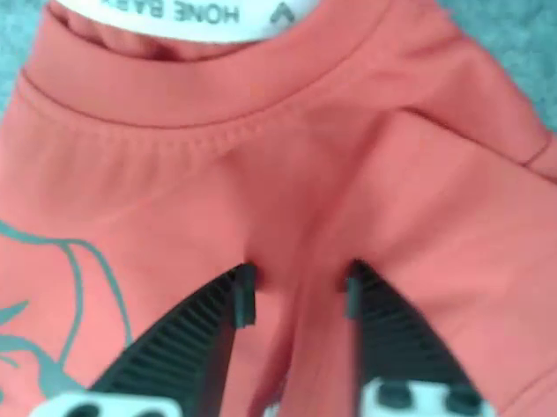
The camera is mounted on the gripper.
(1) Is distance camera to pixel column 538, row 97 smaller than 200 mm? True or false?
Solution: true
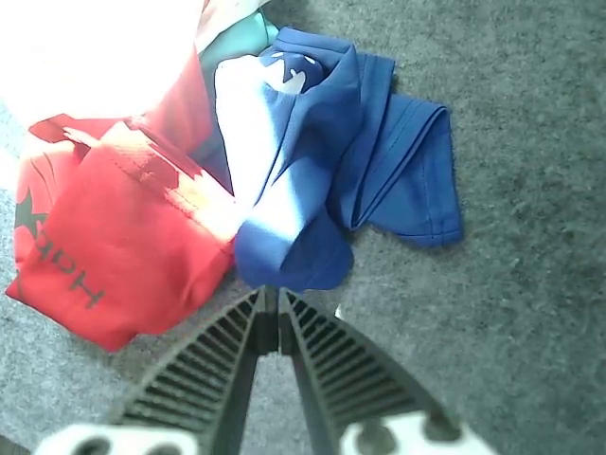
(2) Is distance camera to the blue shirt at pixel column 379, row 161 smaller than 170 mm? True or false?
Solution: false
